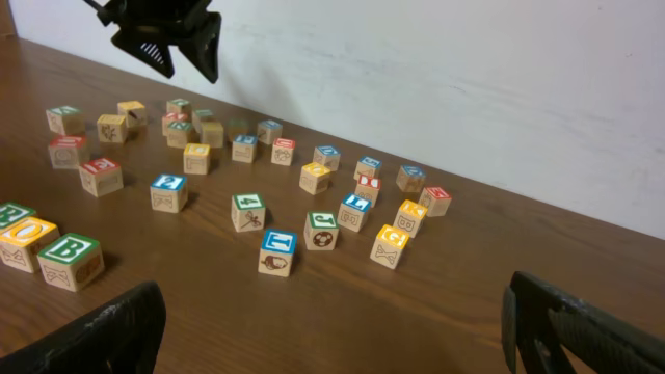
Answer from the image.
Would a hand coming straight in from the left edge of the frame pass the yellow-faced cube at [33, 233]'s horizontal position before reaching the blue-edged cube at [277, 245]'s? yes
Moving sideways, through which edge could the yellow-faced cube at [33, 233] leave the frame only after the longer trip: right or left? right
